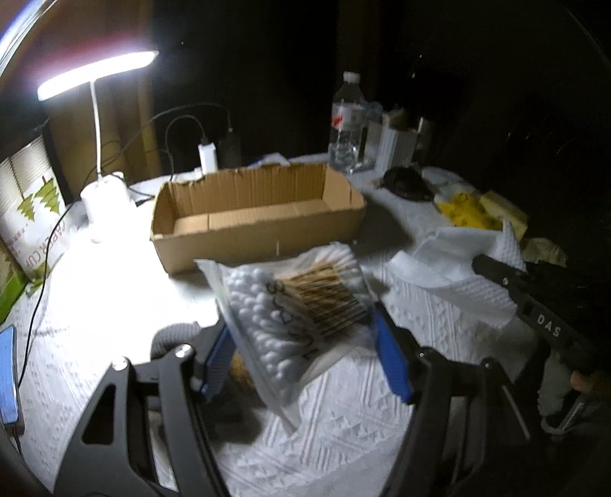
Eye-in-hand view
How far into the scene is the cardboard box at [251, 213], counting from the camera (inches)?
14.1 in
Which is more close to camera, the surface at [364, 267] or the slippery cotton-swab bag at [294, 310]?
The slippery cotton-swab bag at [294, 310]
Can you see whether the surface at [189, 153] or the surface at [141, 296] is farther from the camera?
The surface at [189, 153]
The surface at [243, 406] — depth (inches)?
6.4 in
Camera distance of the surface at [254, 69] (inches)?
20.7 in
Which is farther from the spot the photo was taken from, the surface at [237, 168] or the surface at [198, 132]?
The surface at [198, 132]
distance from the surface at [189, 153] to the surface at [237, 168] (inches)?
10.4 in
